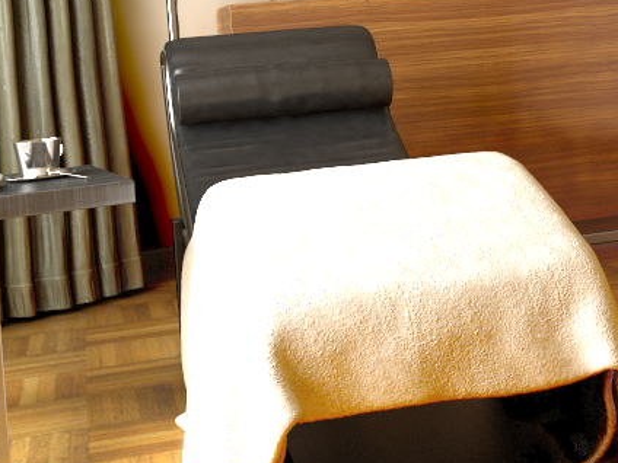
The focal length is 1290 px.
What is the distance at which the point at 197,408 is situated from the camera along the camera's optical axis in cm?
245

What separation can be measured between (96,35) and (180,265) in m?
1.16

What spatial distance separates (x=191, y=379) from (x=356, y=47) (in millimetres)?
1351

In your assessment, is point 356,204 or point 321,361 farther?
point 356,204

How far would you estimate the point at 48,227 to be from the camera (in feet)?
13.2

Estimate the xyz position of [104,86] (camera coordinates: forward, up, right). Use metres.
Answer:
(4.19, 0.46, -0.65)

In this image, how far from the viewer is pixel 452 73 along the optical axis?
418 cm

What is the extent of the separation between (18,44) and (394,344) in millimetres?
2293

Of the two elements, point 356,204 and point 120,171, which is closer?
point 356,204

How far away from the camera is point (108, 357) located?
3448mm

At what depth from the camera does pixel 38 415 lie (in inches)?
117

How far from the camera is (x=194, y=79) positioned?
3.31 metres

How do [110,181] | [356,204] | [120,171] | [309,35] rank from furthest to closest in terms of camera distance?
[120,171] → [309,35] → [110,181] → [356,204]

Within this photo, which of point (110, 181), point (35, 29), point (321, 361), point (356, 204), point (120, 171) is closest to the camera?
point (321, 361)

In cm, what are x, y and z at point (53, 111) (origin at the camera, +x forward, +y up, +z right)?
(400, 37, -77)

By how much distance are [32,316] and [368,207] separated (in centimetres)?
205

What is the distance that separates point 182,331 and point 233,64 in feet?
3.09

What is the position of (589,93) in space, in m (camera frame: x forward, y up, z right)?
(4.27, 0.45, 0.94)

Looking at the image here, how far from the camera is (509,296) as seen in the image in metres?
2.09

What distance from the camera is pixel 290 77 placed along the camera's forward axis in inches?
131

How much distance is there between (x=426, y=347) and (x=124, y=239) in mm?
2328

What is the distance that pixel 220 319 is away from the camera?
7.45ft

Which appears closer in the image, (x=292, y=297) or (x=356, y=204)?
(x=292, y=297)
